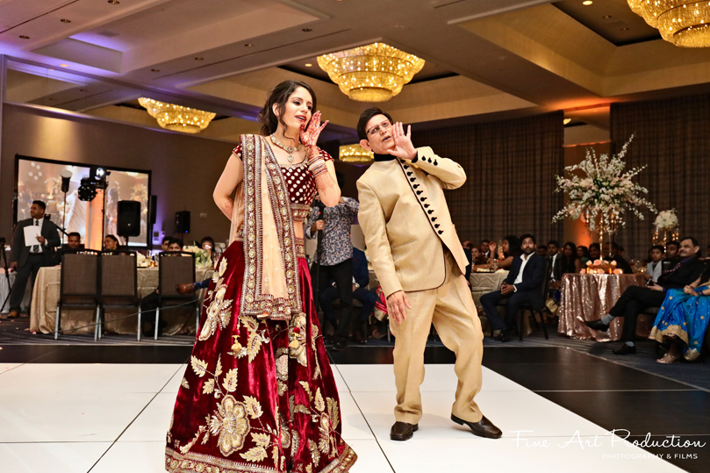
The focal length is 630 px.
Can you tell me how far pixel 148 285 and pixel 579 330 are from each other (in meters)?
4.91

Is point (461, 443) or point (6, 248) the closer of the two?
point (461, 443)

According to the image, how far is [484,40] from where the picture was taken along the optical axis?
27.0ft

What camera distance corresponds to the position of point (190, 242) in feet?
42.6

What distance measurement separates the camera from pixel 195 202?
13329 mm

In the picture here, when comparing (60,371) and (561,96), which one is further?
(561,96)

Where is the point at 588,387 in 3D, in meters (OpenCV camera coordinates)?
(1.54, 1.00, 4.17)

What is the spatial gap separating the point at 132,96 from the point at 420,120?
5.43m

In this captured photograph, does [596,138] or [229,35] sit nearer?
[229,35]

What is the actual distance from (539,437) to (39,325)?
18.6 feet

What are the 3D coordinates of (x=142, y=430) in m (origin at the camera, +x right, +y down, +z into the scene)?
(-0.97, 0.89, 2.89)

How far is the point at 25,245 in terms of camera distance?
8383mm

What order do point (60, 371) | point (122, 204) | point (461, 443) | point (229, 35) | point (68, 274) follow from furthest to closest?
point (122, 204) → point (229, 35) → point (68, 274) → point (60, 371) → point (461, 443)

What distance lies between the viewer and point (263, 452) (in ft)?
6.79

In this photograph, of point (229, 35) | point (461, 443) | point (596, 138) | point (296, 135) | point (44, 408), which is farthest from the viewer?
point (596, 138)

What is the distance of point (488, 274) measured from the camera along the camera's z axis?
24.1ft

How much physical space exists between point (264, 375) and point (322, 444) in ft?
1.07

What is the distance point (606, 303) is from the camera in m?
6.82

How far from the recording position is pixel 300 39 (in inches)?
325

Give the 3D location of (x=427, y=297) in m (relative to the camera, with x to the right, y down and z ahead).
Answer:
(0.32, 0.27, 2.81)

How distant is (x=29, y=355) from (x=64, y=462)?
3.14 meters

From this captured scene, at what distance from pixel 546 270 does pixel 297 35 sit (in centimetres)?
426

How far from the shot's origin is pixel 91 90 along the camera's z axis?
1053 centimetres
